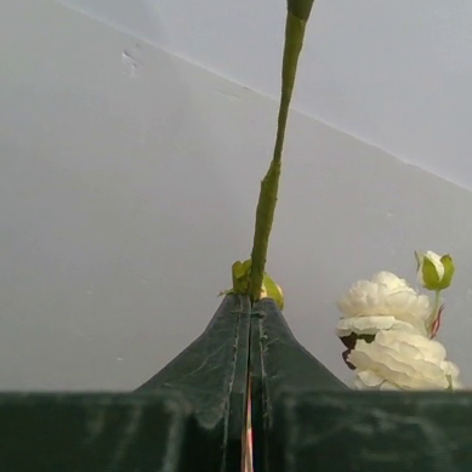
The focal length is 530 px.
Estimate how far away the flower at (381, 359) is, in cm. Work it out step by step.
Actual size ≈ 6.5 cm
Opposite edges: (348, 359), (445, 359)
Size in pixels = 445 − 348 = 97 px
Distance = focal length × actual size ÷ size in pixels = 530 × 6.5 ÷ 97 = 35.5 cm
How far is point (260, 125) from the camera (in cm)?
57.1
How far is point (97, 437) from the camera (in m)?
0.03
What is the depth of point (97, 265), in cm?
62.8
